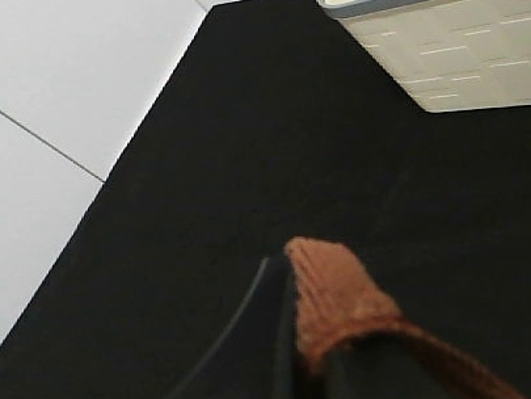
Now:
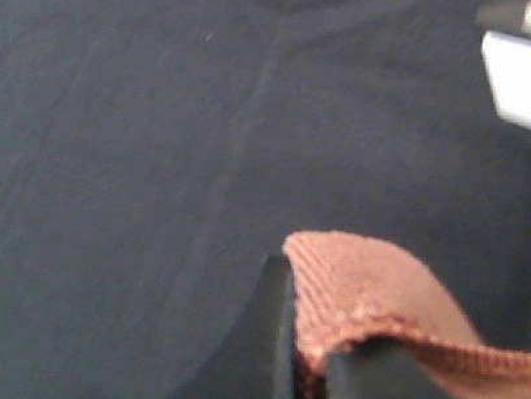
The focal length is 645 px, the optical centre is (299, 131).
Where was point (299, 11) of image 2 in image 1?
[380, 243]
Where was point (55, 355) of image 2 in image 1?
out of view
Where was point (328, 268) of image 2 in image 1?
moved
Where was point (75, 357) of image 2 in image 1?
out of view
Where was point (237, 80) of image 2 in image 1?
hidden
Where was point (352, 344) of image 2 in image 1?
on the gripper
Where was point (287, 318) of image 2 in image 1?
on the gripper
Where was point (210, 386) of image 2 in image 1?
on the gripper
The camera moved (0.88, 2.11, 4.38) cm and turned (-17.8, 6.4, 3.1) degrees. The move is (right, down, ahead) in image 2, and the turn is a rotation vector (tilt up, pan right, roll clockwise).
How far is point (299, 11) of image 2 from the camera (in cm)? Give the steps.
Match in image 1: (380, 243)
Lens distortion: small
With the camera's turn undone = (380, 243) rotated by (17.8, -6.4, -3.1) degrees = (307, 38)
Disparity in y = 38 - 11 = 27 px
Pixels from centre = 38 - 131 = -93 px
Depth = (focal length × move down - pixels from centre × move ahead) / disparity = (645 × 2.11 - (-93) × 4.38) / 27 = (1360.95 - (-407.34)) / 27 = 1768.29 / 27 = 65.5 cm
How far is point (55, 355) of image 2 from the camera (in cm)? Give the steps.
Match in image 1: out of view, so can't triangulate
Depth by eye ≈ 70.4 cm
